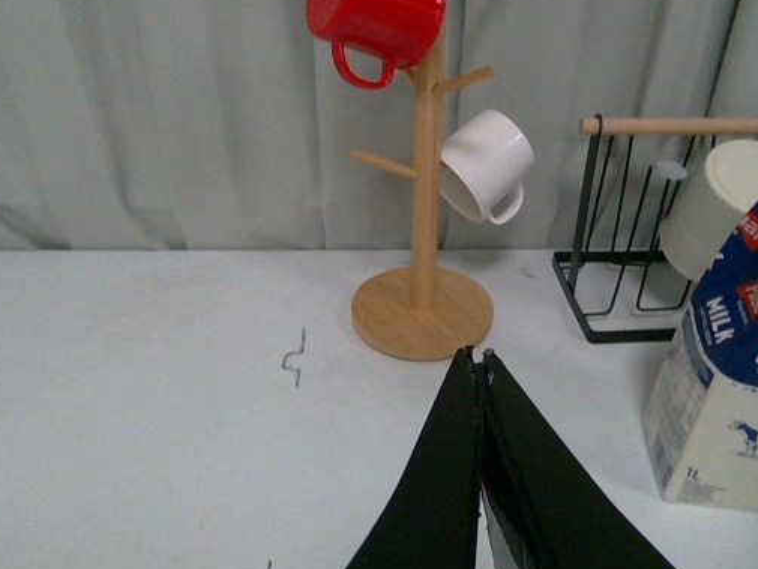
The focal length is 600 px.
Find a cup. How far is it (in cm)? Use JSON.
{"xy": [488, 156], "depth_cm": 47.3}
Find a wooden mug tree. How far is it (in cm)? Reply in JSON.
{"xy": [421, 311], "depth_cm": 52.7}
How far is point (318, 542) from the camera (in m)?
0.35
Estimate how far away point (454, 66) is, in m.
0.51
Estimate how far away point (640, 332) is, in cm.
51.5
